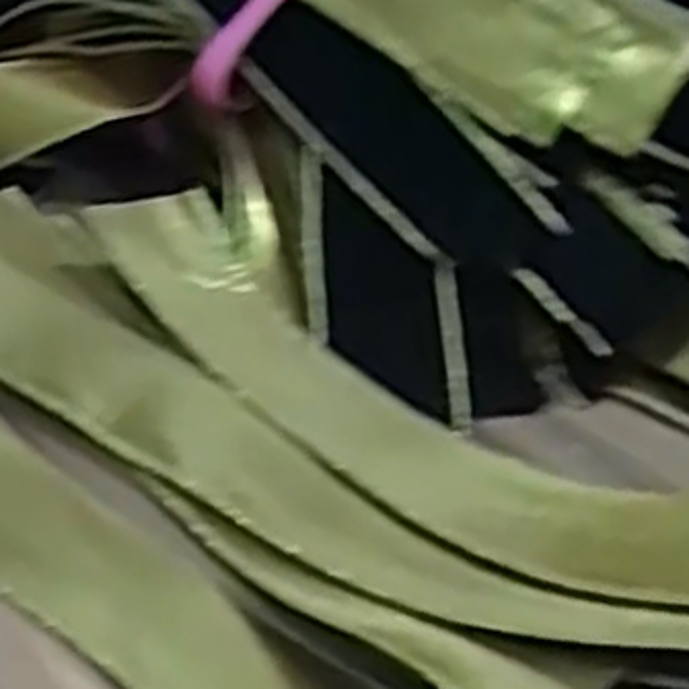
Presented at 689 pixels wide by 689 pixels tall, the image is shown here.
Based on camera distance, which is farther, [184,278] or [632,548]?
[184,278]

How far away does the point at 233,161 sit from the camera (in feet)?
2.311

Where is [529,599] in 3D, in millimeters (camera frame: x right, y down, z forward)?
(55, 76, 421)

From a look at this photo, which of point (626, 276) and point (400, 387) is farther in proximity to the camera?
point (626, 276)

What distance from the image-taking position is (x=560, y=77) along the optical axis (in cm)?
65.3

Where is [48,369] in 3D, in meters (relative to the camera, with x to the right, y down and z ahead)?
(-0.118, 0.010, 0.555)

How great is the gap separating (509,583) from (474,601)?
0.012 metres

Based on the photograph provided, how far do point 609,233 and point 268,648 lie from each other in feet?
0.973

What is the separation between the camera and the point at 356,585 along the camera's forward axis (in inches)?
17.68

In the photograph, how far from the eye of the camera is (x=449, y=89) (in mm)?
663

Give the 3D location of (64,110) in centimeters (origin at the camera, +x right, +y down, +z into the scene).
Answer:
(-16.1, -13.5, 80.7)

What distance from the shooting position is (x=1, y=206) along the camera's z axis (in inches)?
28.03

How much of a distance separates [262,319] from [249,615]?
199mm

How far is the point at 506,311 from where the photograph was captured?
627mm

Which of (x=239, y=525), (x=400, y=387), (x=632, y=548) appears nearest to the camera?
(x=632, y=548)

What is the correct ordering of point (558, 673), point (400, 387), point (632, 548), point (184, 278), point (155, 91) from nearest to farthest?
point (558, 673), point (632, 548), point (400, 387), point (184, 278), point (155, 91)

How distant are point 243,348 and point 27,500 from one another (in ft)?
0.443

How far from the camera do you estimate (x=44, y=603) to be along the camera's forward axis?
1.526ft

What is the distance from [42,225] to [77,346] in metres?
0.139

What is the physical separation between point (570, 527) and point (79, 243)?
12.85 inches

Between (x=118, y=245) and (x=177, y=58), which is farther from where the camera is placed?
(x=177, y=58)

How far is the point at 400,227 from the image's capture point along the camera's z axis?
0.635m

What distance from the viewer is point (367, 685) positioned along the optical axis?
42.5 centimetres
